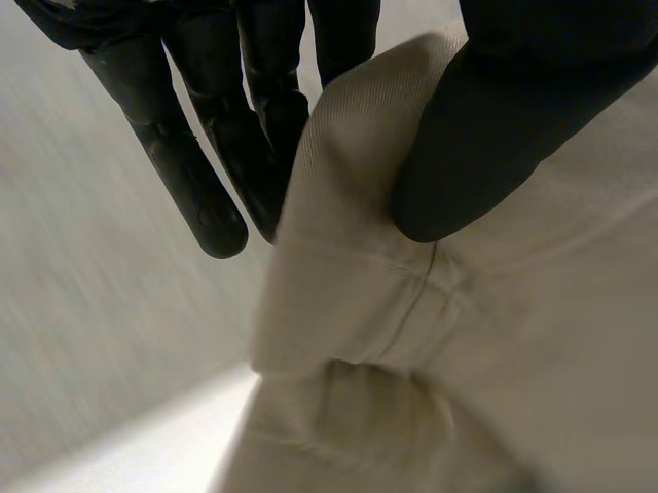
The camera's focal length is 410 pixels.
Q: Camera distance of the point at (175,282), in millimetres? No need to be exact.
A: 608
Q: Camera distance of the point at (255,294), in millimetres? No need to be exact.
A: 660
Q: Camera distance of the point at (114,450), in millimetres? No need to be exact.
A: 514
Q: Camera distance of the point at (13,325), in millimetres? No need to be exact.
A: 525
